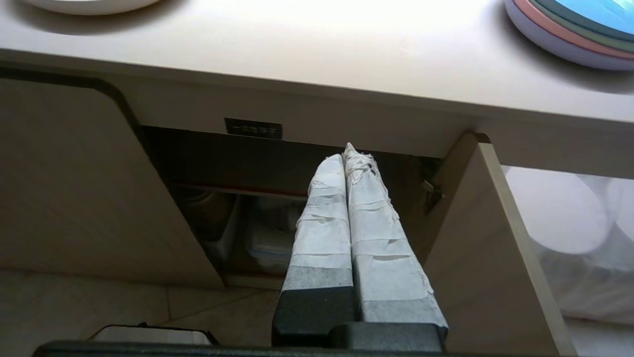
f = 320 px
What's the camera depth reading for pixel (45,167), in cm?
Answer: approx. 44.6 centimeters
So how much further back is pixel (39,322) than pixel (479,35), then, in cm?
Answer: approx. 60.3 centimeters
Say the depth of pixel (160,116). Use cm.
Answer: approx. 37.4 centimeters
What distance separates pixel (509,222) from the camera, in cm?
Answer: approx. 28.7 centimeters
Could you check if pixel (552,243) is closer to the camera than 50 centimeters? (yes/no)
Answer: no
